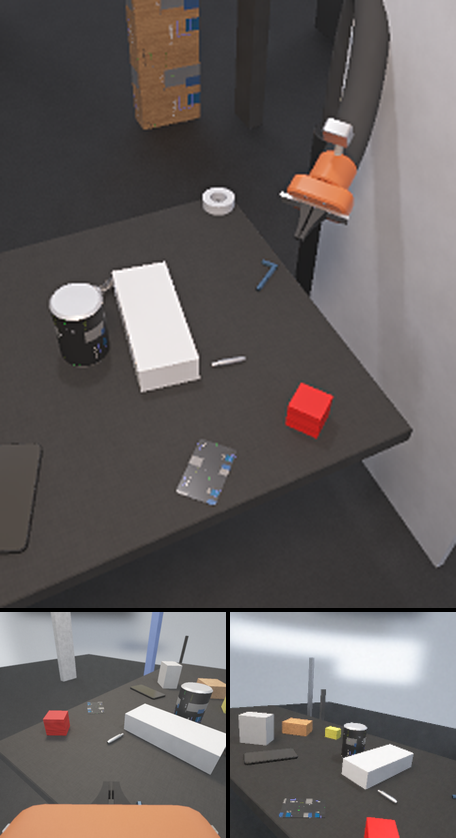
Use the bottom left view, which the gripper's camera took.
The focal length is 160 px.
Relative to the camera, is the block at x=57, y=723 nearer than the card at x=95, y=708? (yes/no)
Yes
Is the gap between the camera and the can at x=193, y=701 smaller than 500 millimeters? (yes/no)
Yes
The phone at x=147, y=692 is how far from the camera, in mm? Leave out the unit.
638
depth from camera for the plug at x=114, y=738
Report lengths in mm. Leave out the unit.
366
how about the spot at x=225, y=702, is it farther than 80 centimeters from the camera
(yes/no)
No
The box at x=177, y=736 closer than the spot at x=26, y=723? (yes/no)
Yes
